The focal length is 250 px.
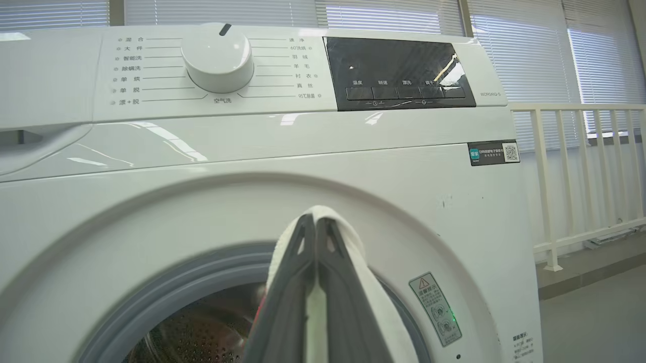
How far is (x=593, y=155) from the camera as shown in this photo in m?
1.28

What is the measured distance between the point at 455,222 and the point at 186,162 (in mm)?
232

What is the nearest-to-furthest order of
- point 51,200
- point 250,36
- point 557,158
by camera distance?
point 51,200 → point 250,36 → point 557,158

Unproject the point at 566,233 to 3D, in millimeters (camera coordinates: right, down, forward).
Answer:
(1254, 289, 1219)

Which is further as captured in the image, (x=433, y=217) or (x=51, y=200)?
(x=433, y=217)

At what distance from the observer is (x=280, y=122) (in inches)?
7.87

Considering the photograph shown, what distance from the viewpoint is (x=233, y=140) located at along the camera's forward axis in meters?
0.19

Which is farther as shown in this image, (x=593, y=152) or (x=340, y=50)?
(x=593, y=152)

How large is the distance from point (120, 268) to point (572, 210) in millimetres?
1771

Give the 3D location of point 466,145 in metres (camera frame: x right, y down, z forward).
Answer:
(0.143, -0.031, 0.243)

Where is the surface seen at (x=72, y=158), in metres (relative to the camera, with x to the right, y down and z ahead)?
(-0.167, -0.013, 0.158)

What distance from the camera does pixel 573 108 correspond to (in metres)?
1.24

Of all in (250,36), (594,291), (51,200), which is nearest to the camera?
(51,200)

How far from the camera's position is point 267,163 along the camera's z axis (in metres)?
0.19

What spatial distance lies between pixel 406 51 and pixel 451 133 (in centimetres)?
9.5

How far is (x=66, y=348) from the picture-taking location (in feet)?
0.52

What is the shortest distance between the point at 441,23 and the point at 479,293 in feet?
3.89

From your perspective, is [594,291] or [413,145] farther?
[594,291]

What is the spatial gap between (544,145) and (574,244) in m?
0.56

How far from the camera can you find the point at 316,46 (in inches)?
8.80

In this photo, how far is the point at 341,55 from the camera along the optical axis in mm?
229

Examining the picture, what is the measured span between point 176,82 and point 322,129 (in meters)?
0.12

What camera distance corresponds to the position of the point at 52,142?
0.16 metres
